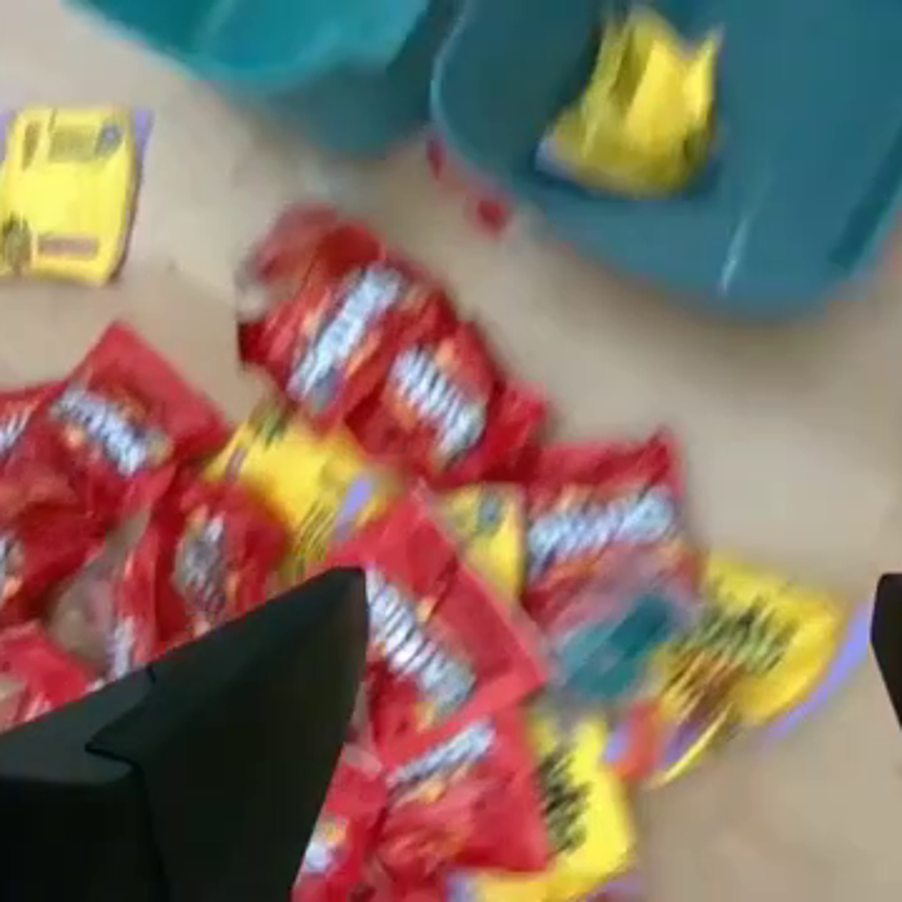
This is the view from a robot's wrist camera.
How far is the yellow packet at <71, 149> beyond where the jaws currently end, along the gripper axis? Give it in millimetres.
It's 292 mm.

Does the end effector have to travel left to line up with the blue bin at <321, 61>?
yep

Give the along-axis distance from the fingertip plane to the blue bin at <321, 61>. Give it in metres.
Close to 0.191 m.

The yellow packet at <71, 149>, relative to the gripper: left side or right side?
Left, that's it.

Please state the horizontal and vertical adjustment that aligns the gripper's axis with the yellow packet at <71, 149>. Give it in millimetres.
You'd move 227 mm to the left and 59 mm up.

